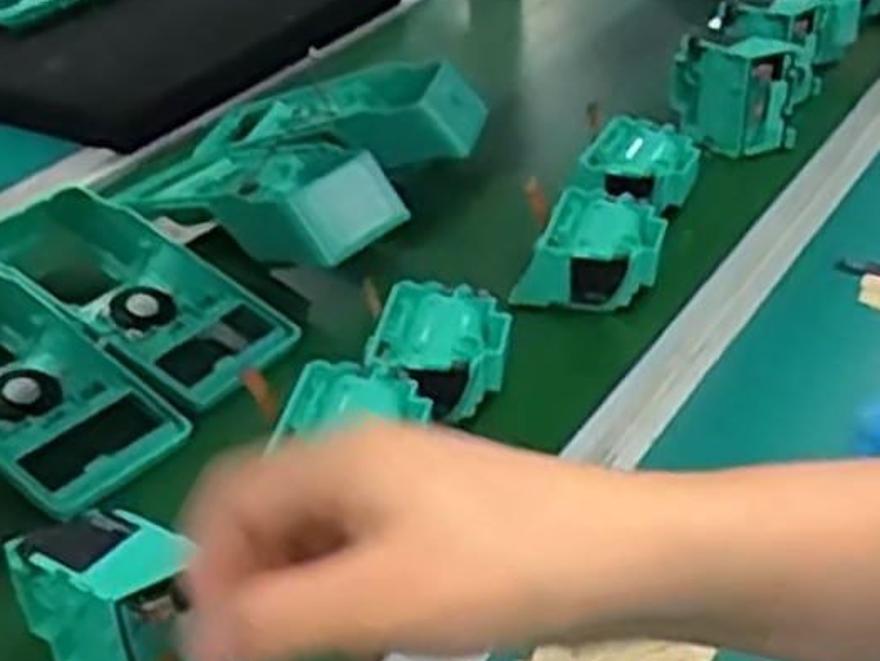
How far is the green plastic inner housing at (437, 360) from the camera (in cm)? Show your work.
Opposite edges: (375, 322), (504, 377)
Real size ≈ 6.8 cm
Size in the image = sqrt((504 - 375)^2 + (377 - 322)^2) = 140 px
Focal length ≈ 1290 px
Depth = focal length * real size / size in the image = 1290 * 6.8 / 140 = 62.7 cm
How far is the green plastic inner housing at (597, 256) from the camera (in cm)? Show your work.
Opposite edges: (510, 303), (666, 219)
Real size ≈ 9.9 cm
Size in the image = sqrt((666 - 510)^2 + (303 - 219)^2) = 177 px
Depth = focal length * real size / size in the image = 1290 * 9.9 / 177 = 72.2 cm
